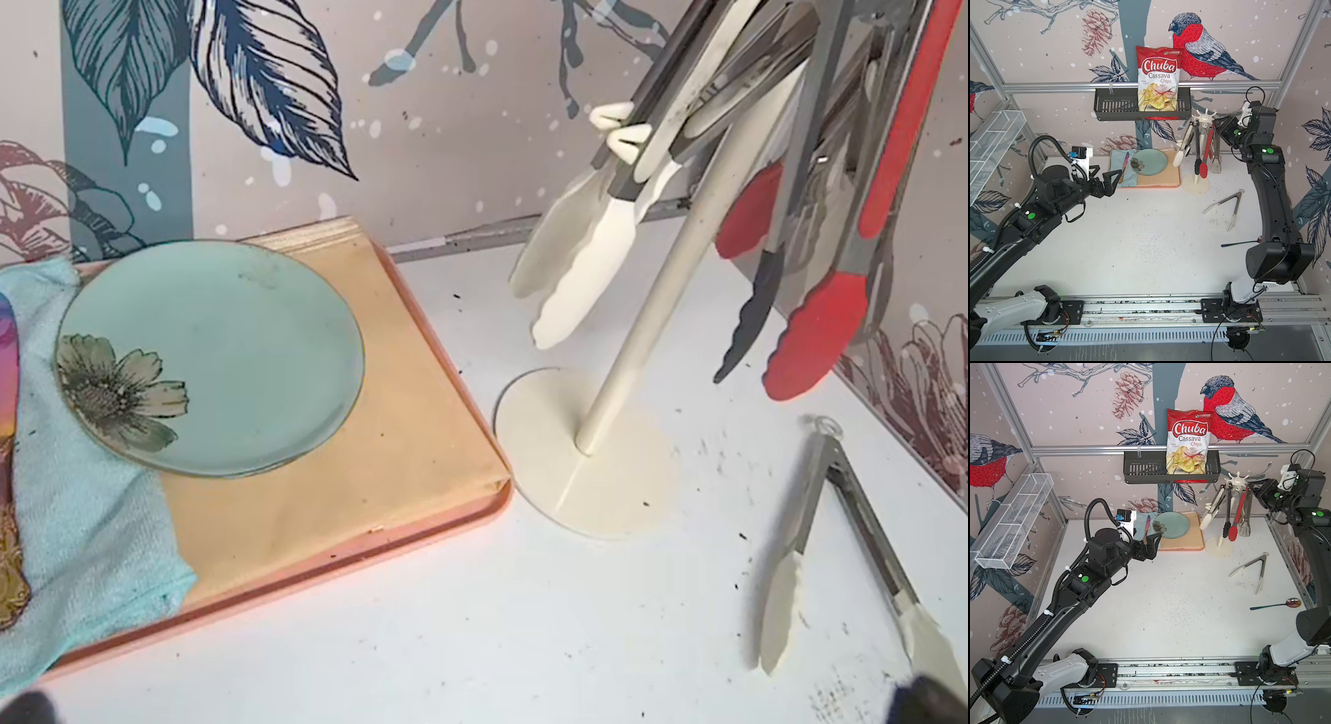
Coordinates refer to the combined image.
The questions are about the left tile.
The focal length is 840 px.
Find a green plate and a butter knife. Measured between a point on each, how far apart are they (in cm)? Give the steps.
Green plate: at (217, 355), depth ≈ 57.4 cm
Butter knife: at (3, 453), depth ≈ 48.2 cm
Offset across the image ≈ 10.5 cm
Depth offset = 57.4 - 48.2 = 9.2 cm
Distance = √(offset across the image² + depth offset²) = √(10.5² + 9.2²) = 14.0 cm
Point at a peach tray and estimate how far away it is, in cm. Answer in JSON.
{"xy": [348, 504], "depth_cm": 52.2}
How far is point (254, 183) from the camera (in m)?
0.67
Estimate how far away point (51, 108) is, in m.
0.55
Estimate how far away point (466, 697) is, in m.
0.47
